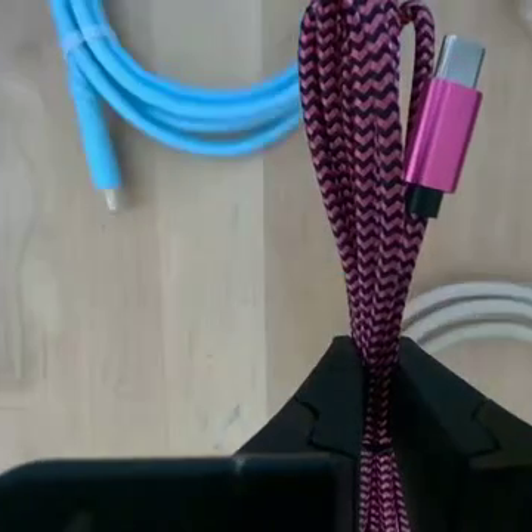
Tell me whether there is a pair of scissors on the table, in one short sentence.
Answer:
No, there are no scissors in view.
What is the true length of the pink plug at (442, 130), not its size in pixels?
Answer:
3.2 centimetres
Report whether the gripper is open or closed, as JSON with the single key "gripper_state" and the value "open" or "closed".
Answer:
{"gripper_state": "closed"}
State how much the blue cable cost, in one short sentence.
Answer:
I can't tell the blue cable's price from the photo.
How far off is the pink plug at (442, 130) from whoever took this picture?
Answer:
8.4 centimetres
